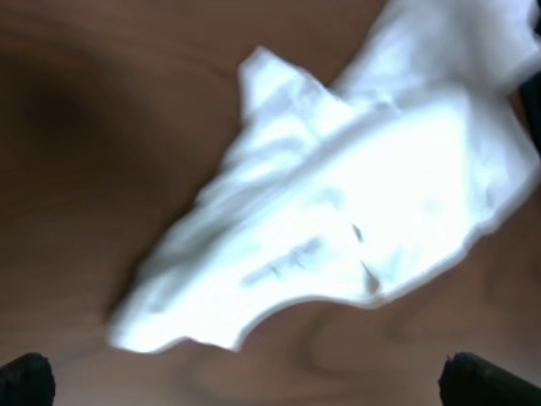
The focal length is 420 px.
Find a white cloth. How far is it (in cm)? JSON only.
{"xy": [381, 168], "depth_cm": 38.6}
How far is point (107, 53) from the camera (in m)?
0.286
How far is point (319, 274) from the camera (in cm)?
33.7
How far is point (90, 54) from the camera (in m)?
0.281
